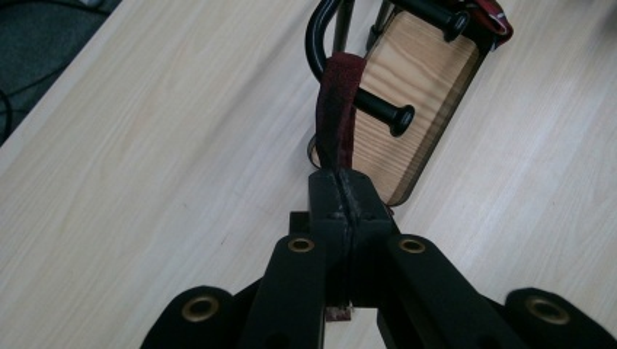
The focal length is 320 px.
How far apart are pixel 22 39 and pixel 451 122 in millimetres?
1592

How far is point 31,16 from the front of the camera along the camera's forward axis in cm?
121.6

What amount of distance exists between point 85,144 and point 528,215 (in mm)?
448

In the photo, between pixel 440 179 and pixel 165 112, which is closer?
pixel 440 179

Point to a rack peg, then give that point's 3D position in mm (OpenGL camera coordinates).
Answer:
(386, 112), at (27, 22, -110)

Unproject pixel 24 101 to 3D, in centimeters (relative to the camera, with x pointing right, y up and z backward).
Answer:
(-105.3, 27.3, -116.0)

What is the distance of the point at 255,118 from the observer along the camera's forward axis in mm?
324

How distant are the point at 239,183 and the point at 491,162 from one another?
24.6cm

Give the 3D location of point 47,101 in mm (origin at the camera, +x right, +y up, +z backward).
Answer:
(-285, 81, -342)

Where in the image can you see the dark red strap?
(336, 102)

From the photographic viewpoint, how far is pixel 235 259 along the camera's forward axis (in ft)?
0.977

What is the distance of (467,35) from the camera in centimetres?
31.7

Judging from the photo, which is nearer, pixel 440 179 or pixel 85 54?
pixel 440 179

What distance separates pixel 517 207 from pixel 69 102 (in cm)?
47.1

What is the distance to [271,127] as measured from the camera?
0.322 metres

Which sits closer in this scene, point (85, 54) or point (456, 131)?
point (456, 131)

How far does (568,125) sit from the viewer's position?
1.010 ft

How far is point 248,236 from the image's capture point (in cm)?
30.1

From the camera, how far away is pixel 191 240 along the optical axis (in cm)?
30.3
